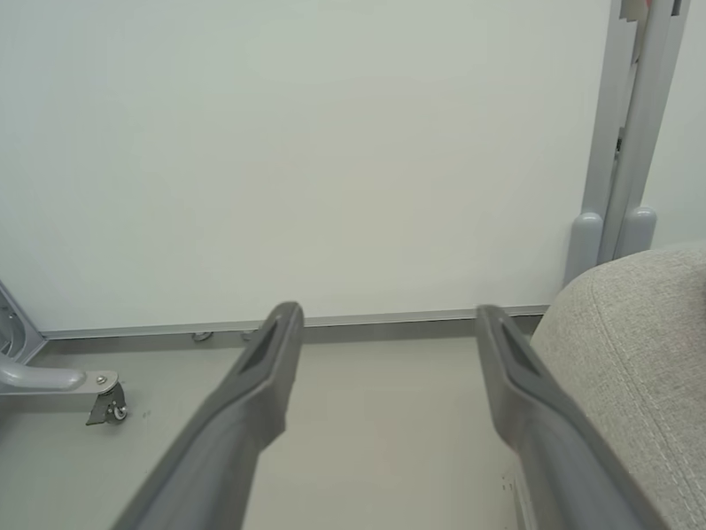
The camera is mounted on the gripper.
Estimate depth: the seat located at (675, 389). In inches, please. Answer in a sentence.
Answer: From where the picture was taken, the seat located at (675, 389) is about 8.8 inches away.
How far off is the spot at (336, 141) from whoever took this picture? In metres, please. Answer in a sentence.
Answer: Seen from the camera, the spot at (336, 141) lies at a depth of 0.555 metres.
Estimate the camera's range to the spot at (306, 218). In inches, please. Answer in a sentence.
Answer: The range from the camera to the spot at (306, 218) is 24.5 inches.
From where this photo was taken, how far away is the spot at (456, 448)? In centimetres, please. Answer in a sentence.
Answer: Along the camera's viewing axis, the spot at (456, 448) is 56.6 centimetres out.
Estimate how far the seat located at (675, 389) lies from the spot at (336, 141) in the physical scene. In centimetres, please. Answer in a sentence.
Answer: The Euclidean distance from the spot at (336, 141) to the seat located at (675, 389) measures 44.6 centimetres.
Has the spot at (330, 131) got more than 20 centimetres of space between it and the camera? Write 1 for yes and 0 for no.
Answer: 1
